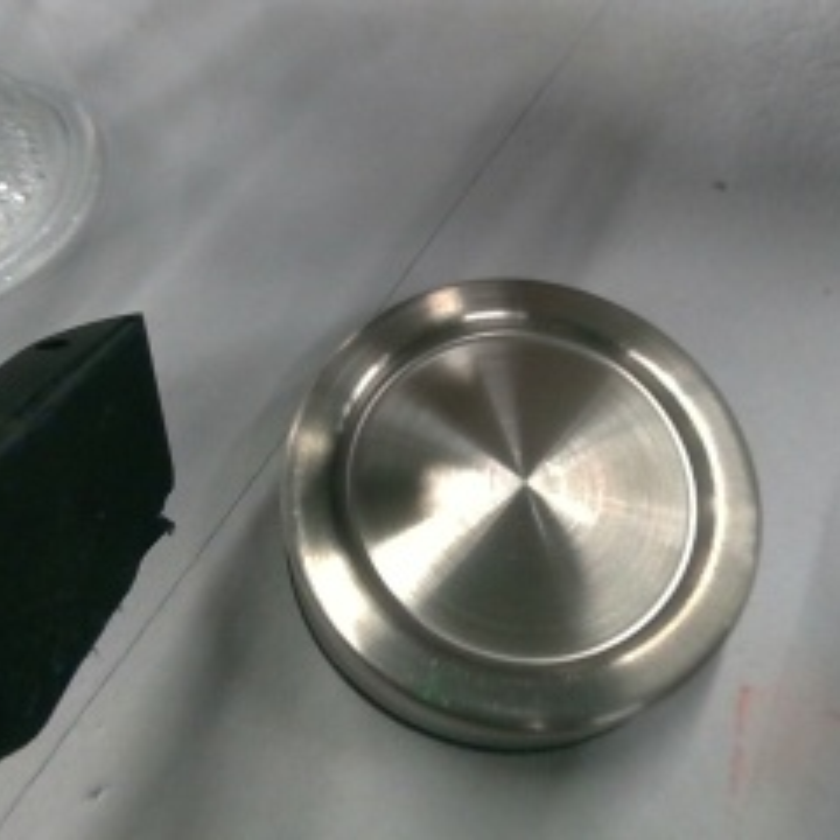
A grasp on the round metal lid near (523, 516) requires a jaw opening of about 7.0 centimeters.
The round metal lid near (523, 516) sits 11.1 centimeters from the camera.
